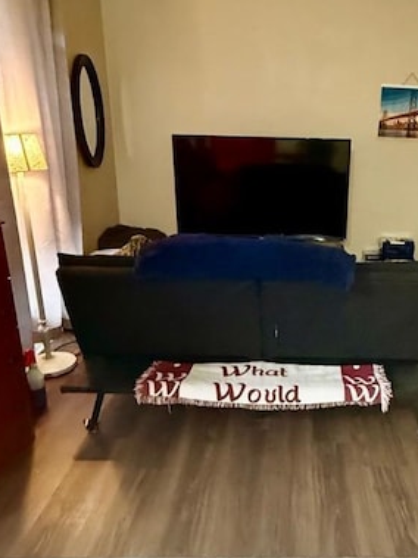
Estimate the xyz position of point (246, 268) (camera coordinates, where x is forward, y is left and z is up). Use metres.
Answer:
(2.26, -0.18, 0.04)

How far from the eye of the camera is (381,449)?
7.65 feet

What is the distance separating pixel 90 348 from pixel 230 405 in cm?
72

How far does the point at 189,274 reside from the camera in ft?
7.56

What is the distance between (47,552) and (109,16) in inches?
162

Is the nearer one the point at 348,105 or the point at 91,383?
the point at 91,383

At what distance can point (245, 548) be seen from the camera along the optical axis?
1.87m

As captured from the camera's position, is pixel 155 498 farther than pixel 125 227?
No

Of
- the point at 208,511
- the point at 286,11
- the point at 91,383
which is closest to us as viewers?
the point at 208,511

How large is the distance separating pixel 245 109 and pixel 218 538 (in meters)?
3.65

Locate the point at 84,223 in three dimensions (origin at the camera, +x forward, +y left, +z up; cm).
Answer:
(441, 91, 42)

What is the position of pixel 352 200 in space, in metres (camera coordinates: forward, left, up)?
(4.68, -1.32, 0.70)

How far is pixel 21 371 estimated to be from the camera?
2499 mm

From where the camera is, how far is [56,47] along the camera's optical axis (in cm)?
372

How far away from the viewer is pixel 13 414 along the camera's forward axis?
2457 millimetres

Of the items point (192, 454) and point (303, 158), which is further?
point (303, 158)

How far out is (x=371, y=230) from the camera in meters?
4.74

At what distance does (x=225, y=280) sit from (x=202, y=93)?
2.86 m

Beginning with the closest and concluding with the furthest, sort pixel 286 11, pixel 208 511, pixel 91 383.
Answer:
1. pixel 208 511
2. pixel 91 383
3. pixel 286 11

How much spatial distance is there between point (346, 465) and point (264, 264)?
96 centimetres

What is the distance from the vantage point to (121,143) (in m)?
4.92

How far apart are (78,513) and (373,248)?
3509 mm

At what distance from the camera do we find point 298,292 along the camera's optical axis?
2.28 m
